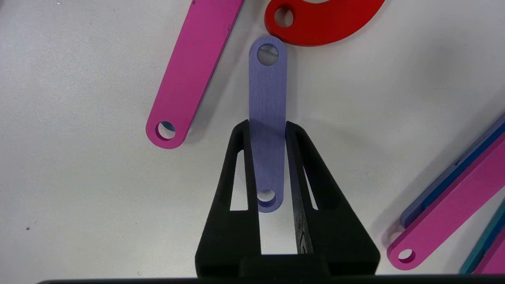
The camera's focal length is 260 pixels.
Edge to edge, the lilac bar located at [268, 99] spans 1.7 cm.
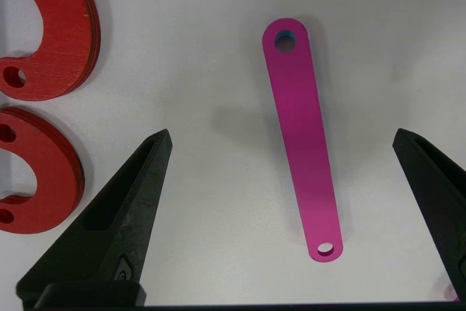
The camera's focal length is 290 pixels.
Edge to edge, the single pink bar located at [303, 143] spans 2.0 cm.
